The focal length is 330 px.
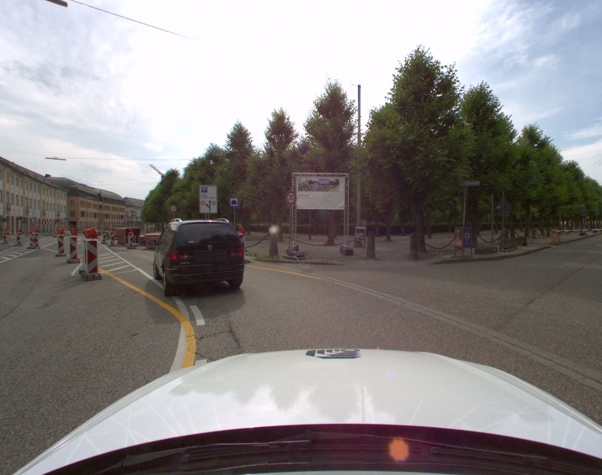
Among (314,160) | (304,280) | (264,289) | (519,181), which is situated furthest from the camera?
(519,181)

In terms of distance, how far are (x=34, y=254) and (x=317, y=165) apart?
18886mm

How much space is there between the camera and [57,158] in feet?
116

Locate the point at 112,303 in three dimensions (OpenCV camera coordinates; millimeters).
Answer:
(-3879, 1343, 7331)

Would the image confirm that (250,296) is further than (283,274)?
No

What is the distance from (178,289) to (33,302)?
3.21 metres

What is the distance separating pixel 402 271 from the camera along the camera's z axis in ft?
34.3

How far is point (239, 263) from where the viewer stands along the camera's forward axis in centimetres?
754

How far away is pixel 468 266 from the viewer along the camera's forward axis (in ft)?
36.6

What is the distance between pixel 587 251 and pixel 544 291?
13.5 meters

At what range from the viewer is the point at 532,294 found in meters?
6.51

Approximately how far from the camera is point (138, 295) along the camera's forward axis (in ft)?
26.5

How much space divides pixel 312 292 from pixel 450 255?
9.73 metres

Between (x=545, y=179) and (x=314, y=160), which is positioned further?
(x=545, y=179)

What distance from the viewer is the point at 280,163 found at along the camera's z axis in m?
25.7

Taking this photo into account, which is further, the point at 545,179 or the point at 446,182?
the point at 545,179

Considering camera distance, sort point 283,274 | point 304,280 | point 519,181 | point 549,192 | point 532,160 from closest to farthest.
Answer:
point 304,280 → point 283,274 → point 519,181 → point 532,160 → point 549,192

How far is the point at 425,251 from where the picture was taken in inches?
627

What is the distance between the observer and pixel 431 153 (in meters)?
13.3

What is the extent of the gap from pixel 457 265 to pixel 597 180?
73.5 m

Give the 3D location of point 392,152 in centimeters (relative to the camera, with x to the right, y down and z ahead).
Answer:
(383, -348, 1324)

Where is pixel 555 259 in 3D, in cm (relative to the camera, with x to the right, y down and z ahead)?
(1088, 91, 1322)

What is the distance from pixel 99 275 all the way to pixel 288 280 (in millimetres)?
6115
